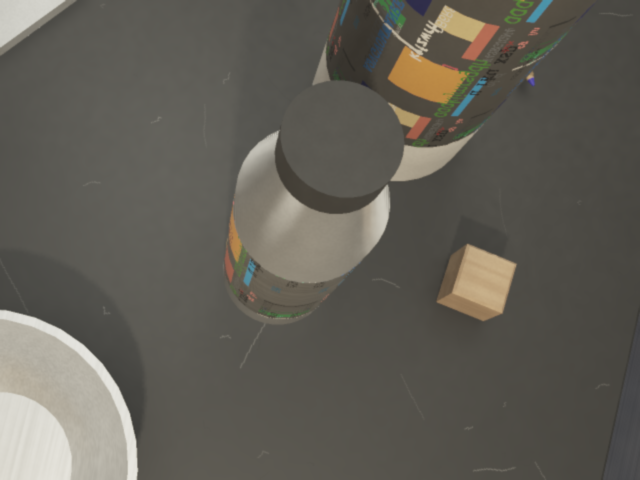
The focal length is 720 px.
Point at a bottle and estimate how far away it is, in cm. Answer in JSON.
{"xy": [311, 201], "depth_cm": 17.4}
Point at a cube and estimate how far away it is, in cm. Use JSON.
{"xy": [476, 283], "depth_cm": 29.7}
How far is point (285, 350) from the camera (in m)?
0.30
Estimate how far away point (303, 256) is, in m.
0.20
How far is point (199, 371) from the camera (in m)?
0.29
